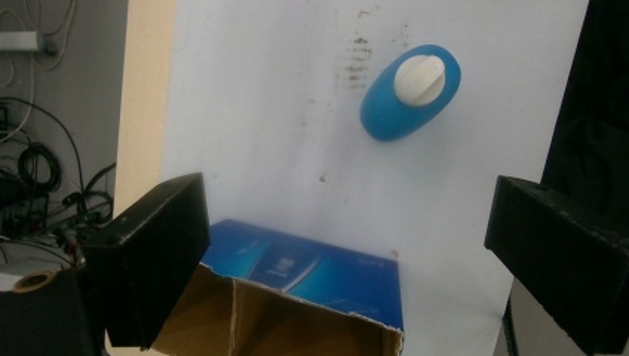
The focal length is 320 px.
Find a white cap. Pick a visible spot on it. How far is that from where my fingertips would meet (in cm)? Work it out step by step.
Where the fingertips would meet: pixel (342, 199), depth ≈ 11.4 cm
White cap: pixel (420, 74), depth ≈ 20.7 cm
Forward = object depth - fingertip depth = 20.7 - 11.4 = 9.3 cm
Right of the fingertips ≈ 5.8 cm
Down from the fingertips ≈ -7.4 cm
Distance = sqrt(forward^2 + right^2 + down^2) = sqrt(9.3^2 + 5.8^2 + (-7.4)^2) = 13.2 cm
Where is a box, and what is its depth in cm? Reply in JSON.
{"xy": [287, 295], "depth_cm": 28.2}
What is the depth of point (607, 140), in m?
0.435
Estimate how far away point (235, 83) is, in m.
0.438
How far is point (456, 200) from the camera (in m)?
0.396
